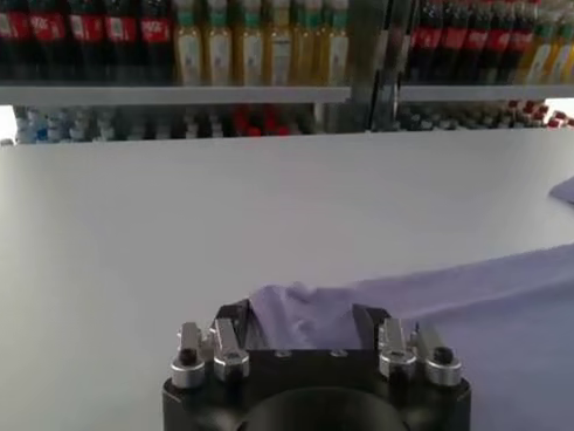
1. How far is it from the spot at 218,67 over to the spot at 313,223?
A. 707 millimetres
B. 329 millimetres
A
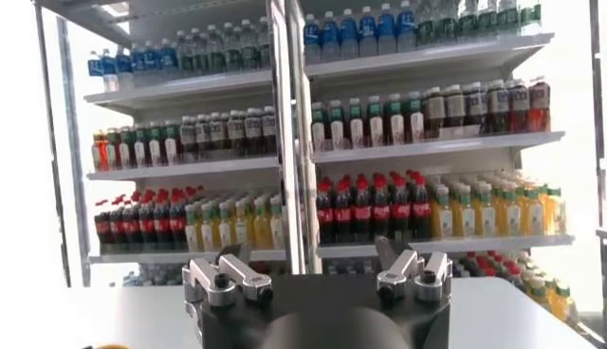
2. How far is it from the spot at 483,168 over to the spot at 579,20?
A. 711 millimetres
B. 449 millimetres
C. 1127 millimetres
D. 1786 millimetres
A
